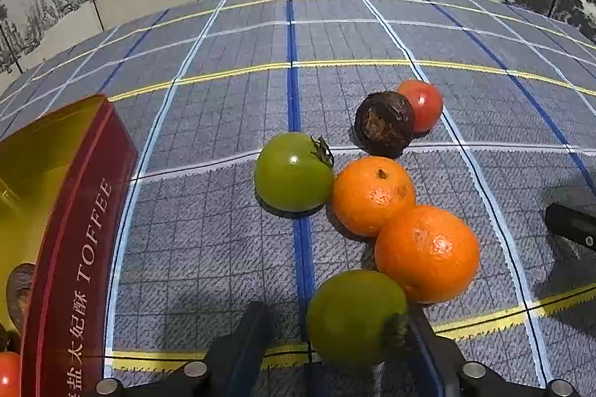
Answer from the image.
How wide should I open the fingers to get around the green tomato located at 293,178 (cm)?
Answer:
Roughly 3.5 centimetres
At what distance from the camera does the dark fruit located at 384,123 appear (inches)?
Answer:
Roughly 6.2 inches
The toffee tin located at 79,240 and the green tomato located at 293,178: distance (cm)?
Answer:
Roughly 10.6 centimetres
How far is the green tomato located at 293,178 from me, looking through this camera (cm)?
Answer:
Roughly 13.0 centimetres
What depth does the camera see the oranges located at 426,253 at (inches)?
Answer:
Roughly 4.0 inches
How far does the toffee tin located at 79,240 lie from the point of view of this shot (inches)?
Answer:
Roughly 4.3 inches
